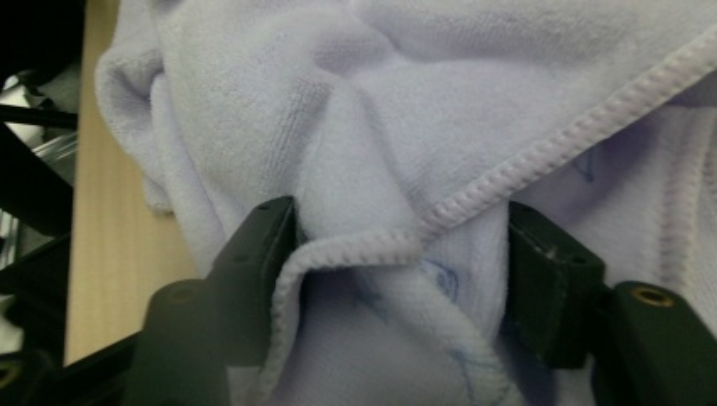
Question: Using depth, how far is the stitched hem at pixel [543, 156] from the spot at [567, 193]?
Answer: 2.8 cm

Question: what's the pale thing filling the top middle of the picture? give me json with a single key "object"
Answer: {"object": "cloth"}

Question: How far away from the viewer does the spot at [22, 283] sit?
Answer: 24.7 cm

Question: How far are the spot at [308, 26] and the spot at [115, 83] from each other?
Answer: 9.8 cm

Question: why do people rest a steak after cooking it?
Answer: so it keeps more of its juices

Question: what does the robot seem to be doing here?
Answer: it seems to be grasping or handling a piece of cloth.

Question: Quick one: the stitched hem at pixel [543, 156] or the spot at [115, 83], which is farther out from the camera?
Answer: the spot at [115, 83]

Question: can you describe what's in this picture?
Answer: a pale, lavender-white terry-like cloth lies bunched up, with thick stitched edges and some blue marks on it. two black gripper fingers are at the cloth from the left and right. a strip of light wood-coloured surface shows on the left, with dark, cluttered stuff beyond it.

